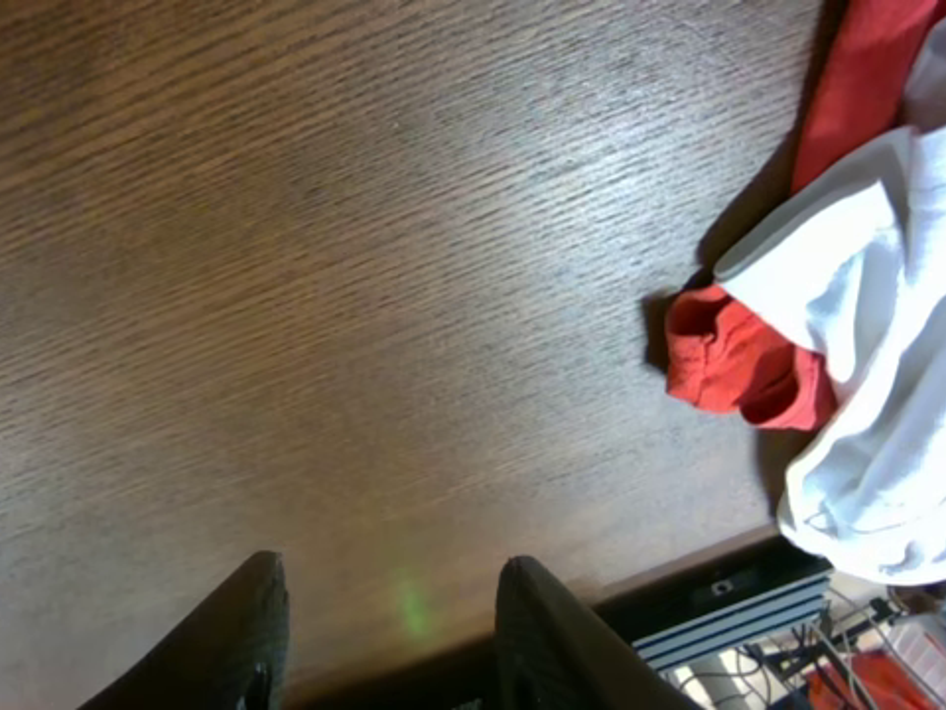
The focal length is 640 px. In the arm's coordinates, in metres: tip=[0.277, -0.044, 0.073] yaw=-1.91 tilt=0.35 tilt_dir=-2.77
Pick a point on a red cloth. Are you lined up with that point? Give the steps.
Red cloth: at (740, 371)
Where the gripper would land: (314, 284)
Gap right in the picture ≈ 0.127 m
Gap up in the picture ≈ -0.041 m
Picture right, in the arm's axes = (cos(yaw), sin(yaw)) = (cos(-1.91), sin(-1.91)) = (-0.333, -0.943)
Picture up, in the arm's axes = (-sin(yaw), cos(yaw)) = (0.943, -0.333)
Move = gap right × picture right + gap up × picture up = 0.127 × (-0.333, -0.943) + (-0.041) × (0.943, -0.333) = (-0.081, -0.106) m
Goal = tip + move = (0.277, -0.044) + (-0.081, -0.106) = (0.196, -0.150) m
Distance to move = √((-0.081)² + (-0.106)²) = 0.133 m
Lined up (within 0.02 m)? 0.133 ≥ 0.02, so no
